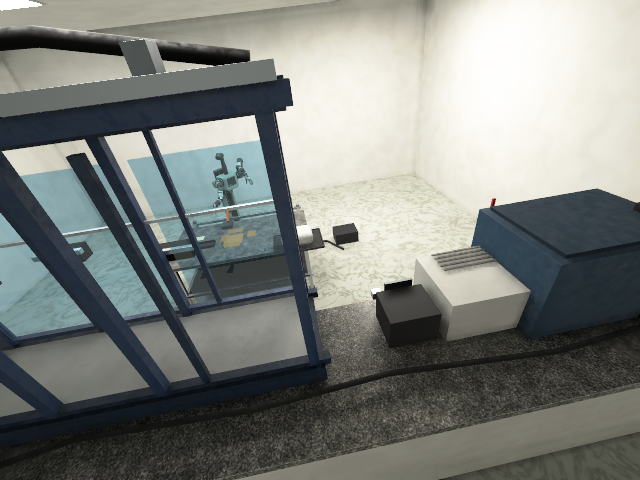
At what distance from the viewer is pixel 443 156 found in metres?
5.080

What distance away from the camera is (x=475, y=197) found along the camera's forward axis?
14.380 ft

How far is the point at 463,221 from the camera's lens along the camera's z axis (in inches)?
173.13

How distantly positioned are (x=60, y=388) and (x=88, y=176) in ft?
4.582

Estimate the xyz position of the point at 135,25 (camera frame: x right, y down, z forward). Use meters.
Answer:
(-2.922, -3.397, 4.357)

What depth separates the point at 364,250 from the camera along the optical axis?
4.038 metres

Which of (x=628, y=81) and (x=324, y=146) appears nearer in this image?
(x=628, y=81)

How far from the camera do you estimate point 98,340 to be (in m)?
1.759

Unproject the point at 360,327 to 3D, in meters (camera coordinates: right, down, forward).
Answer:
(0.265, 0.572, 1.800)

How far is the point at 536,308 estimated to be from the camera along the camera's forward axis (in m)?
1.495

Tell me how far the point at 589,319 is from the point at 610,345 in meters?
0.149

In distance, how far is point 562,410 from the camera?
150.4cm

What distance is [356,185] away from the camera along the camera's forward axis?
20.092 feet

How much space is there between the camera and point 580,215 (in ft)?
5.198

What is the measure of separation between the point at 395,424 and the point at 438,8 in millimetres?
5841

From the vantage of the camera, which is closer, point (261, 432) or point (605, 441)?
point (261, 432)

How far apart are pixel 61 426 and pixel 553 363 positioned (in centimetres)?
257.6

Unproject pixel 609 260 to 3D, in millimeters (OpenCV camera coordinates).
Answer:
(1402, 99, 1333)

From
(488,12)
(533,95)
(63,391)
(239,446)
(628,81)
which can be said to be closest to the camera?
(239,446)

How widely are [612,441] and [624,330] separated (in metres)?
1.010

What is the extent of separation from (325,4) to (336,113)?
1.678 meters

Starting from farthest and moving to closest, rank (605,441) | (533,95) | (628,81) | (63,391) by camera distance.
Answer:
(533,95) > (628,81) > (605,441) > (63,391)

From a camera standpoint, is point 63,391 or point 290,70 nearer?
point 63,391
